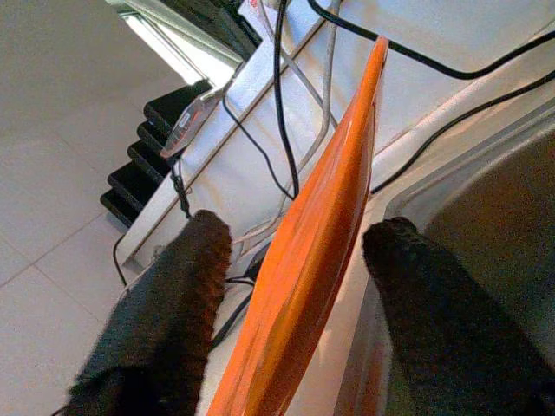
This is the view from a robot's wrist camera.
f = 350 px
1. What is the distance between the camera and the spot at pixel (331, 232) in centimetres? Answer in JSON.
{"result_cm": 7.7}
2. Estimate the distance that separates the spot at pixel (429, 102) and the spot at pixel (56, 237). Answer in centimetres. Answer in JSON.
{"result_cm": 76.2}
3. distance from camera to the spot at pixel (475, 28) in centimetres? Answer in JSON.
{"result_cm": 33.6}
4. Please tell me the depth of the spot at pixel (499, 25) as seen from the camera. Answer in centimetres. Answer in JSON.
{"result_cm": 32.9}
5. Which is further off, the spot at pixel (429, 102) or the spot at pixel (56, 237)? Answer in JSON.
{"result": "spot at pixel (56, 237)"}
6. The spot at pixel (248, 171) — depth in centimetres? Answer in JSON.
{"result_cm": 53.7}
